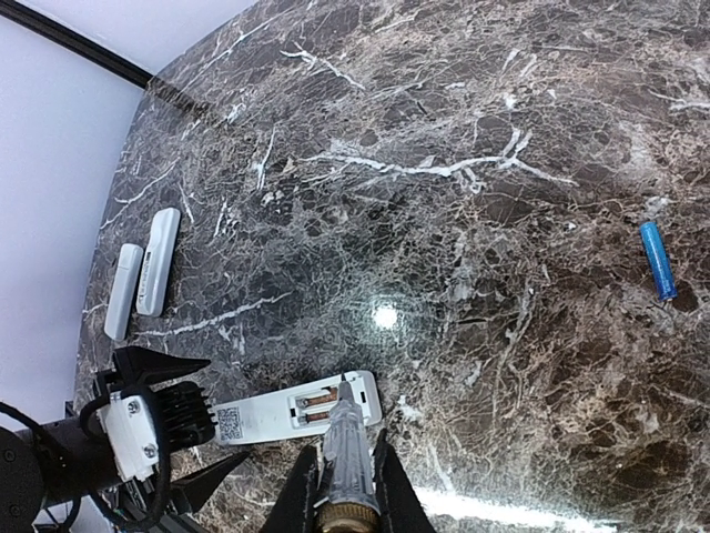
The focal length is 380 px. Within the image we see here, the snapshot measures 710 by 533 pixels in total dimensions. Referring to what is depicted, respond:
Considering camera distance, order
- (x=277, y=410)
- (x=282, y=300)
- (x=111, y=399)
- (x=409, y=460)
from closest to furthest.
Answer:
1. (x=111, y=399)
2. (x=409, y=460)
3. (x=277, y=410)
4. (x=282, y=300)

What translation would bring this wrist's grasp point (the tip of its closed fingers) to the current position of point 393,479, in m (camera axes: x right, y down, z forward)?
(0.010, -0.007, -0.022)

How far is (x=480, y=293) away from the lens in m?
0.215

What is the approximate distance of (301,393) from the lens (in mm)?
246

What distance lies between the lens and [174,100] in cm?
56.0

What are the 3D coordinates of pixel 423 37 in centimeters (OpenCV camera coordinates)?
(6.9, -20.1, 28.6)

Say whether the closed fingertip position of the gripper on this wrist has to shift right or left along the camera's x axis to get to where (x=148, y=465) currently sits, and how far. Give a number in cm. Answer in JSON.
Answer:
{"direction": "left", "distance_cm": 11.0}

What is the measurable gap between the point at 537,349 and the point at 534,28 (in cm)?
23.6

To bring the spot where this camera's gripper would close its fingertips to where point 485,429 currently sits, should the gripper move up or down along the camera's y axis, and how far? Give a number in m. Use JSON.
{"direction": "down", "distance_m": 0.040}

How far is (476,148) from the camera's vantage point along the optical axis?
0.780ft

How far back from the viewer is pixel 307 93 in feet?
1.154

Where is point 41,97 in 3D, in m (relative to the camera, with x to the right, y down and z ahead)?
(-0.614, -0.344, 0.546)

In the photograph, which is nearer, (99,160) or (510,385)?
(510,385)

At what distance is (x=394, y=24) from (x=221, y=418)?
1.262 feet

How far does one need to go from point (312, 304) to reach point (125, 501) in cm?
40.7

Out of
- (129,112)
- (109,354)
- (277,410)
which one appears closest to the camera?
(277,410)

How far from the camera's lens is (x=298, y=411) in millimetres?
248

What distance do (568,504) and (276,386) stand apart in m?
0.222

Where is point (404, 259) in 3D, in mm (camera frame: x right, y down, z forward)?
(40, -5, 250)

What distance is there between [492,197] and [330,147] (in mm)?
151

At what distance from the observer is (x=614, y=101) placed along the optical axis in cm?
18.6

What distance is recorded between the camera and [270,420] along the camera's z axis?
0.836ft

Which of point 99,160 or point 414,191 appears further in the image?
point 99,160

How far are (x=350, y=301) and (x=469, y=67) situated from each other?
200 mm

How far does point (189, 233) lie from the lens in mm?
411

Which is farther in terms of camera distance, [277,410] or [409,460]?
[277,410]

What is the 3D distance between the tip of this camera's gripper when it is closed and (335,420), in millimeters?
11
